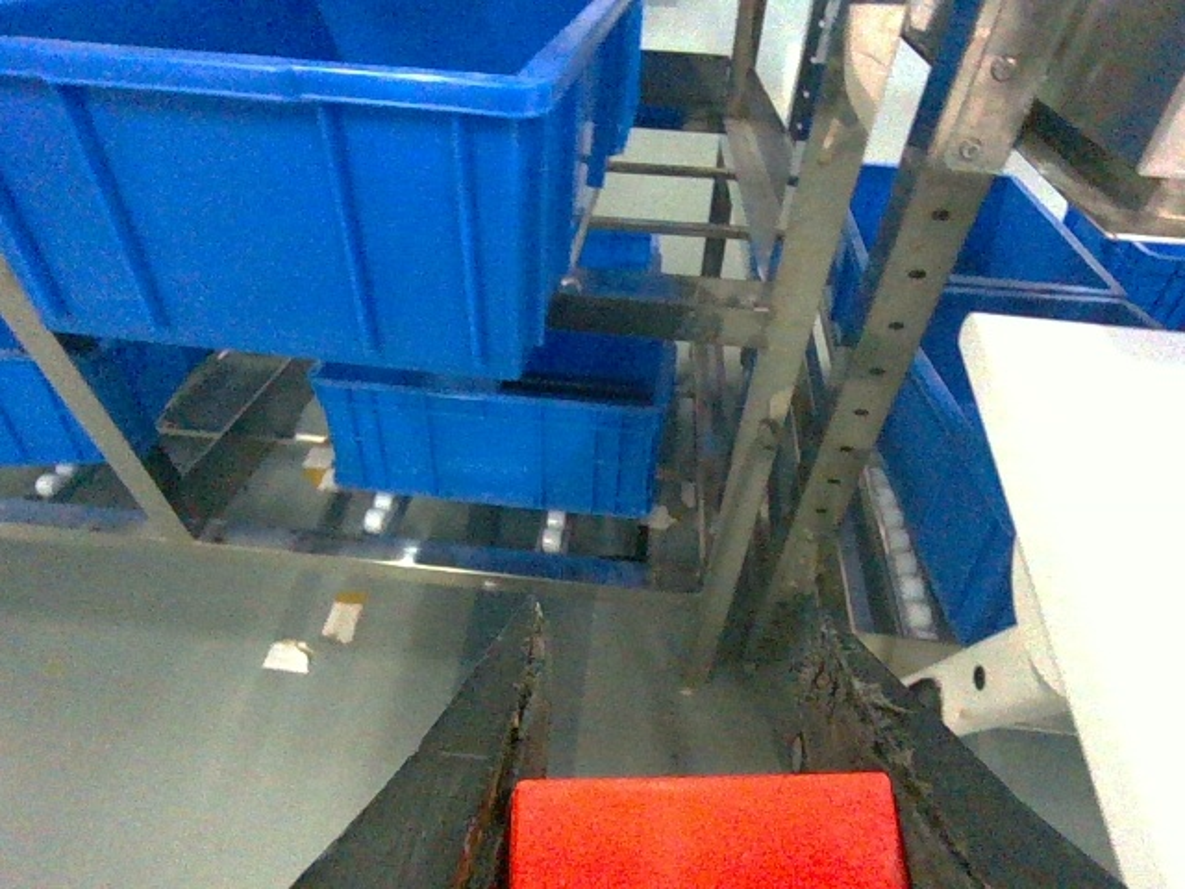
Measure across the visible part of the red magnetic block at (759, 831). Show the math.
Real size ≈ 3.8 cm
Edges: (511, 831), (897, 831)
Size in the image = 897 − 511 = 386 px
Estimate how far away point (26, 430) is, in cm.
94.2
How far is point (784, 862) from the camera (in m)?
0.065
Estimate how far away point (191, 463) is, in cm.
91.4
